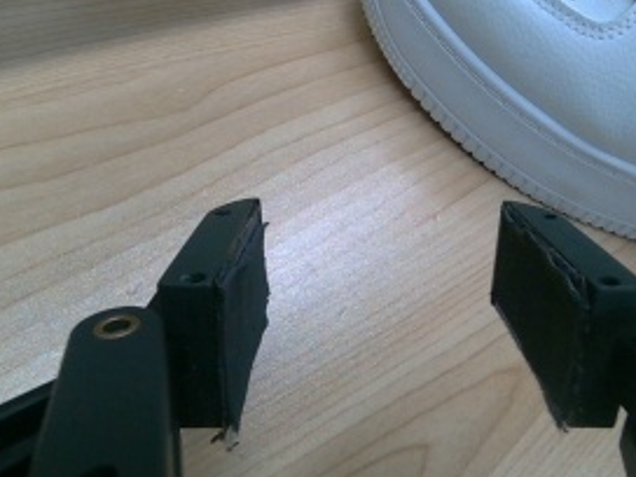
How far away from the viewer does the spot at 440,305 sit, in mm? About 153 millimetres.
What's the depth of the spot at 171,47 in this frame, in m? Around 0.174 metres.
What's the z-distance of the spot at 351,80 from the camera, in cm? The camera is 19.0 centimetres from the spot at 351,80.
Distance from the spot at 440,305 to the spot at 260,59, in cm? Straight line: 10.6 centimetres.
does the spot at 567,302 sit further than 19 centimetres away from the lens No
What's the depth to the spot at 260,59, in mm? I'd estimate 182 millimetres.
